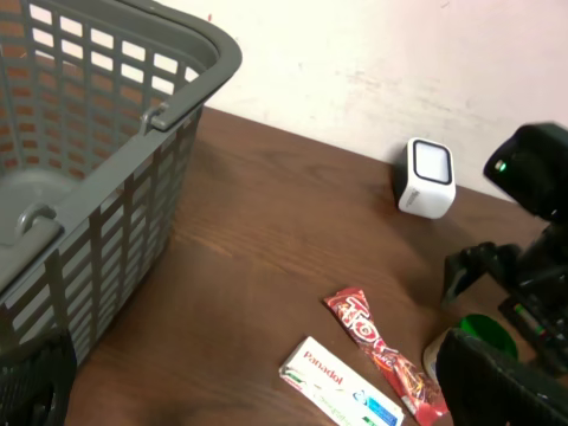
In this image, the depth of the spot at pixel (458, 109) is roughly 27.5 inches.
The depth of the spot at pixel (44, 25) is 14.0 inches.
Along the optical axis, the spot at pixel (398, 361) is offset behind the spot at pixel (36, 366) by 15.0 inches.
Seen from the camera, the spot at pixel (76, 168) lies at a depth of 18.7 inches.
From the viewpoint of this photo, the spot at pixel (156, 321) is 16.7 inches away.
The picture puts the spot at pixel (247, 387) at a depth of 15.9 inches.
